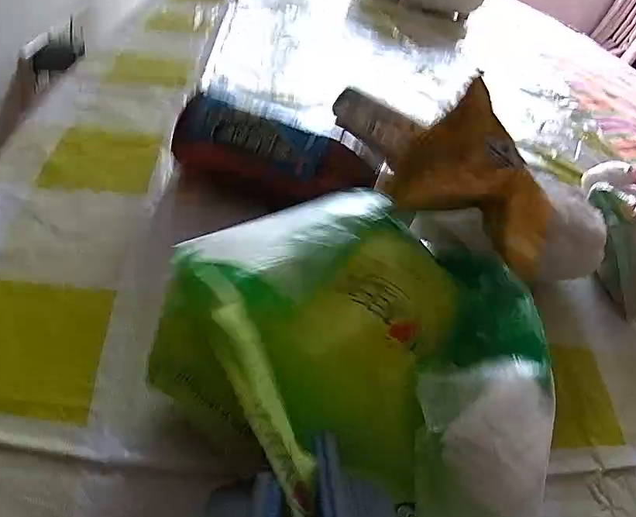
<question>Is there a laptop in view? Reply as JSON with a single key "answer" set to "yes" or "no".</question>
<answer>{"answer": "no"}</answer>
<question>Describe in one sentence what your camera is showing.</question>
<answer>A blurry view of several packets and bags, including a large green one, an orange one and a red-and-blue one, lying on a covered table with yellow-green squares on it.</answer>
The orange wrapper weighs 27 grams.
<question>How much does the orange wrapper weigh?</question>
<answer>27 grams</answer>
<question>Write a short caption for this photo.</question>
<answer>Colourful packets and bags scattered on a covered table.</answer>
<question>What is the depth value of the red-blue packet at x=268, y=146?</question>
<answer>7.6 in.</answer>
